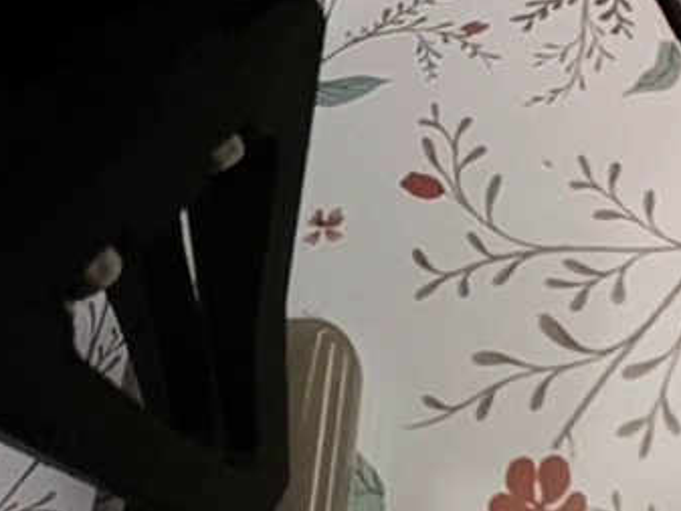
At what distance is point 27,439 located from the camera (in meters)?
0.060

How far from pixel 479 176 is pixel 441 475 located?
7.3 centimetres

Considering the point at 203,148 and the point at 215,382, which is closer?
the point at 203,148

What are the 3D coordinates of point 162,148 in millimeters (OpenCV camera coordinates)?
(-17, -11, 65)

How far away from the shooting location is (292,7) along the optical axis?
7.8 cm

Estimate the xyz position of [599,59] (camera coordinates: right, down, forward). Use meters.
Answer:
(0.072, -0.054, 0.178)

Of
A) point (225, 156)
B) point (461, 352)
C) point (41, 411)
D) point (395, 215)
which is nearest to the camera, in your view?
point (41, 411)

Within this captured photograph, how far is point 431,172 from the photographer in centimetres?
16.8

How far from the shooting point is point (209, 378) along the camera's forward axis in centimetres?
9.7

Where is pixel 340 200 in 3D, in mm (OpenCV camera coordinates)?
(0, -13, 169)

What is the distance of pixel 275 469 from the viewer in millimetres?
105

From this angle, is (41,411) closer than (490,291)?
Yes

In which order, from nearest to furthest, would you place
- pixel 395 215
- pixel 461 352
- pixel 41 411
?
pixel 41 411 < pixel 461 352 < pixel 395 215

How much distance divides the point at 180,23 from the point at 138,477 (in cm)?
5.1

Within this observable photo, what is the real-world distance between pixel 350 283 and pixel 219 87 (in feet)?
0.293

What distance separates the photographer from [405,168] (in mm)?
170

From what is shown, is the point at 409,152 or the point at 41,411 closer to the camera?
the point at 41,411

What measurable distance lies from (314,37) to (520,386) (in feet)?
0.272

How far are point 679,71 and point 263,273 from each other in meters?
0.140

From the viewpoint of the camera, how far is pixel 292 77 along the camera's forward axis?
0.083 metres

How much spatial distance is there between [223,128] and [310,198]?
98 mm

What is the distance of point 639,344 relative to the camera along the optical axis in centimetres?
13.3

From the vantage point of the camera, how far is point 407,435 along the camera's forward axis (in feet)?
0.437
